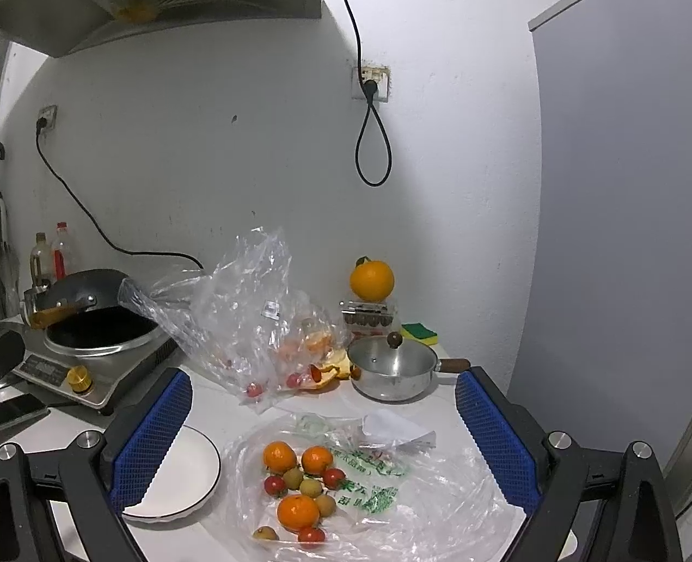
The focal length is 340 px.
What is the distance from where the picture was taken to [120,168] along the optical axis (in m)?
0.72

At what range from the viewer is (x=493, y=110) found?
2.471 feet

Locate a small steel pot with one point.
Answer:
[393,367]

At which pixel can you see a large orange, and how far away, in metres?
(373, 280), 0.703 metres

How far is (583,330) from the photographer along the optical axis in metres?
0.49

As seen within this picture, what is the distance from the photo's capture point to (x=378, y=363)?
60.8 cm

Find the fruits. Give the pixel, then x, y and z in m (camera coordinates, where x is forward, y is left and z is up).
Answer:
(295, 480), at (0.348, 0.057, -0.240)

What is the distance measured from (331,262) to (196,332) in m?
0.37

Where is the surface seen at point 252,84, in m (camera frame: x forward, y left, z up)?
(0.702, 0.224, 0.486)

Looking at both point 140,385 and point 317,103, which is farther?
point 317,103

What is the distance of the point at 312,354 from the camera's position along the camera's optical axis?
0.61 m

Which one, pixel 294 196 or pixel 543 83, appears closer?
pixel 543 83

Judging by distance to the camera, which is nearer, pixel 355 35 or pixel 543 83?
pixel 543 83

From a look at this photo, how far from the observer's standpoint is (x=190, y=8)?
0.59 meters

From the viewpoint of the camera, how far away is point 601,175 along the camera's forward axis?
424 mm

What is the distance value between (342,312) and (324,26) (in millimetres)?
725

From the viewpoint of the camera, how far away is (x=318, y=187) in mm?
774

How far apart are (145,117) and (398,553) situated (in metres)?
1.02

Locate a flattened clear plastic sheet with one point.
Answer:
[425,519]

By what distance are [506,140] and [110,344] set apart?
101.9 cm

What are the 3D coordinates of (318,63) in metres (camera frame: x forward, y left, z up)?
(0.701, 0.059, 0.537)
